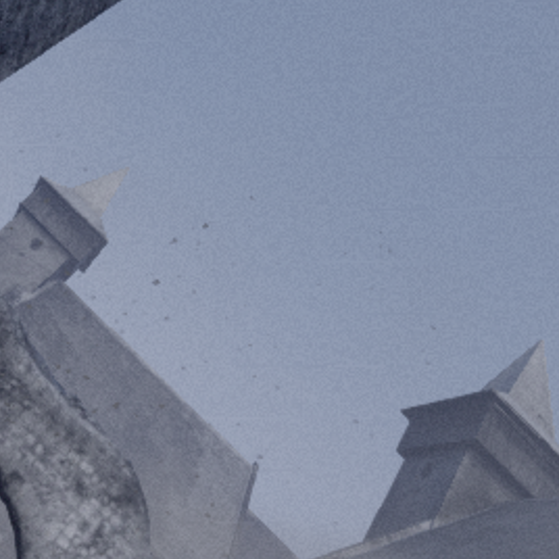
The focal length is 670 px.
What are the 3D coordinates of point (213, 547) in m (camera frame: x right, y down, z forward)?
(-2.81, 9.70, 27.91)

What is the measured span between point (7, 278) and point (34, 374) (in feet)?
73.7

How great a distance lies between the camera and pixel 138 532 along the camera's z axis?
751cm

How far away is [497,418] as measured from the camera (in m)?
23.0

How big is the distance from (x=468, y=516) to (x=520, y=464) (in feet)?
8.03

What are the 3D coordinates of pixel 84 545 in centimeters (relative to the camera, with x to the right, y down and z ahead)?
(-204, 259, 726)

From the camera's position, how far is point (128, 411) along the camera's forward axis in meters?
29.0

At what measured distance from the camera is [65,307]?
1184 inches

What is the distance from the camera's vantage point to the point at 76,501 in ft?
24.1

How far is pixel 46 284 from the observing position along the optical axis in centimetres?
3007

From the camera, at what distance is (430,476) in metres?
23.1

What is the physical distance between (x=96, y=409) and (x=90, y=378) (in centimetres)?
147

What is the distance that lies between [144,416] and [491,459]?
13830 millimetres

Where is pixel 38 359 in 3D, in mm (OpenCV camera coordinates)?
(-2951, 921, 8109)

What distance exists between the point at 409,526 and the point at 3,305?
635 inches

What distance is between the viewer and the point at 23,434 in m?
7.34

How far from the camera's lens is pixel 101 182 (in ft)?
108
